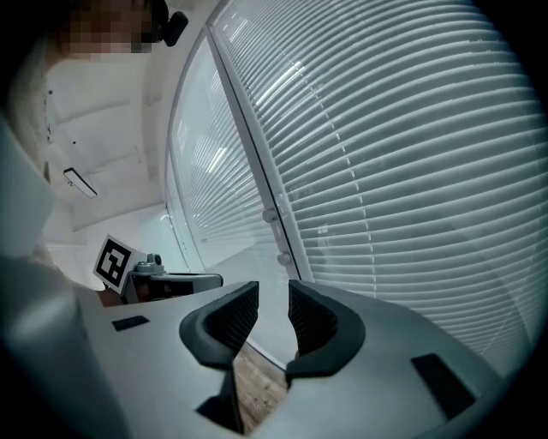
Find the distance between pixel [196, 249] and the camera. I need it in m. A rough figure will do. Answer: Roughly 1.18 m.
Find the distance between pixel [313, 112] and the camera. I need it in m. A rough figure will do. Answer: Roughly 0.21 m.
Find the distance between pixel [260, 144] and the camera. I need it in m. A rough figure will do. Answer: Roughly 0.29 m.
